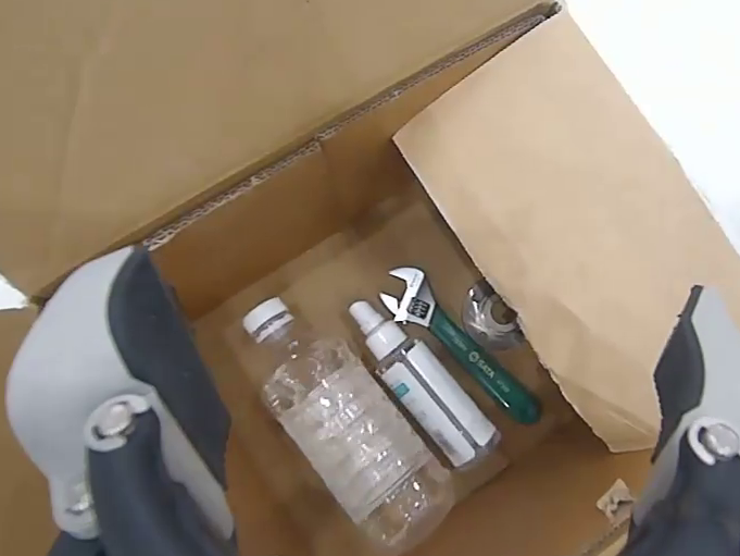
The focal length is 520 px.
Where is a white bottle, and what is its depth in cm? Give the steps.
Position in the image: (406, 367)
Opposite edges: (354, 302), (482, 456)
Span in the image = √((482 - 354)² + (456 - 302)²) = 200 px
Actual span ≈ 13.5 cm
Depth = focal length · actual span / span in the image = 520 · 13.5 / 200 = 35.1 cm
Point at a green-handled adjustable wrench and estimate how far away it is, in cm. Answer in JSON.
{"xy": [416, 307], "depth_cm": 37.3}
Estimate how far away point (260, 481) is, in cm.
34.5
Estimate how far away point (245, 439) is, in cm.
35.6
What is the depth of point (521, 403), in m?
0.360
